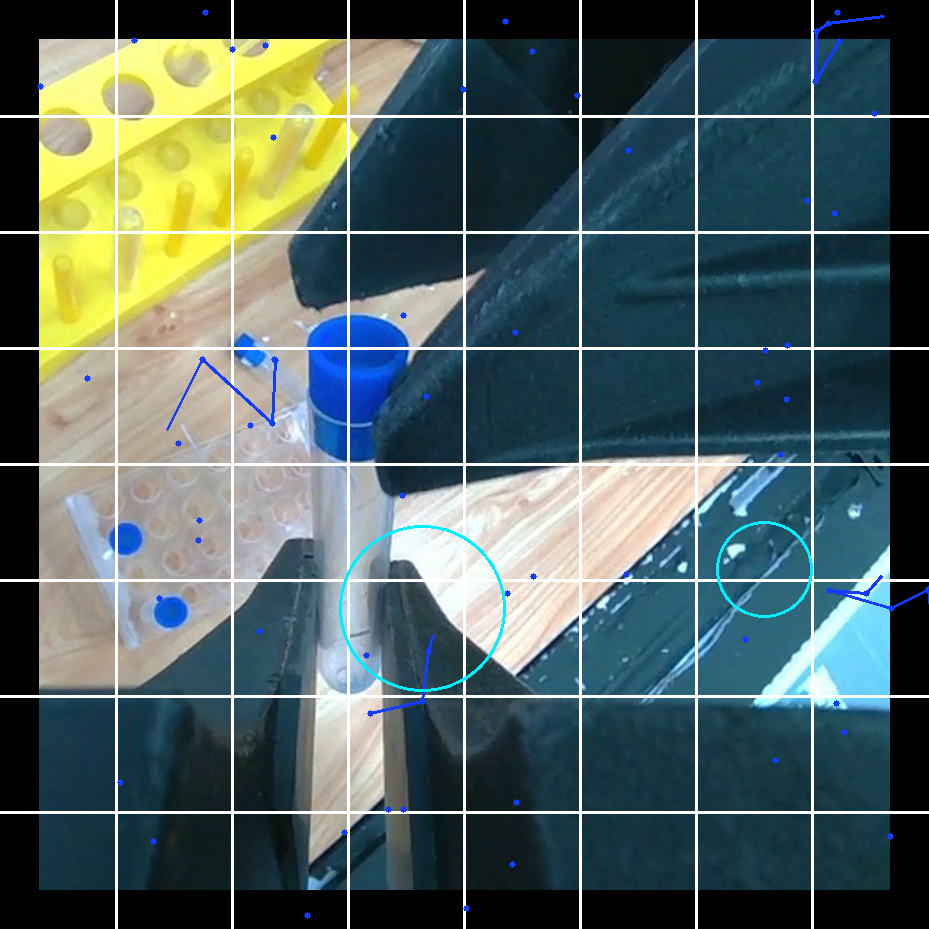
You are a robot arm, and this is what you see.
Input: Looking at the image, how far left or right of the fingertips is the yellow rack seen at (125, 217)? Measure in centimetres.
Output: From here, 10.0 cm left.
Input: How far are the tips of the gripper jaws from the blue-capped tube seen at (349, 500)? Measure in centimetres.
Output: 4.5 cm away.
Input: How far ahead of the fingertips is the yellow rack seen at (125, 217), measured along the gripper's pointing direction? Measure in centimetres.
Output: 20.3 cm ahead.
